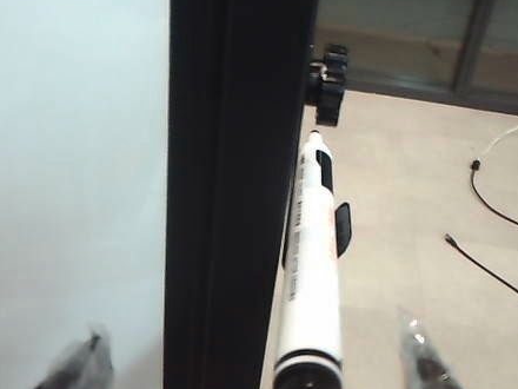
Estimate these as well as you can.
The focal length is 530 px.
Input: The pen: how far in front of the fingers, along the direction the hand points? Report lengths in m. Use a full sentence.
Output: The gripper's remaining advance to be level with the pen is 0.035 m.
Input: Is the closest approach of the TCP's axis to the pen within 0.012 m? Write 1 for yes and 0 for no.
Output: 0
